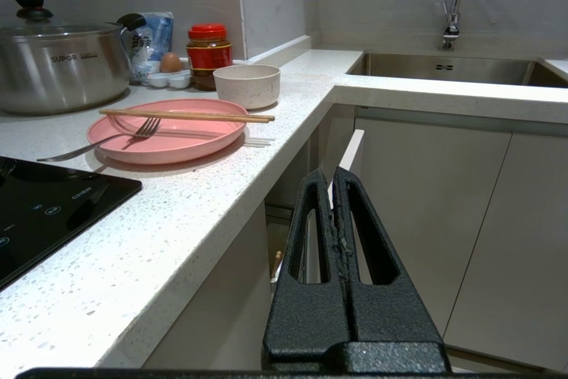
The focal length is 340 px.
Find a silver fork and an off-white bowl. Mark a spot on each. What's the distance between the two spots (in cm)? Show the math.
Silver fork: at (147, 130), depth ≈ 47.4 cm
Off-white bowl: at (245, 82), depth ≈ 54.6 cm
Difference across the image ≈ 15.6 cm
Depth difference = 54.6 - 47.4 = 7.2 cm
Distance = sqrt(difference across the image^2 + depth difference^2) = sqrt(15.6^2 + 7.2^2) = 17.2 cm
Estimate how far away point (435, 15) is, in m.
1.122
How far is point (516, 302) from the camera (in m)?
0.891
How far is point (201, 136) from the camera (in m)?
0.465
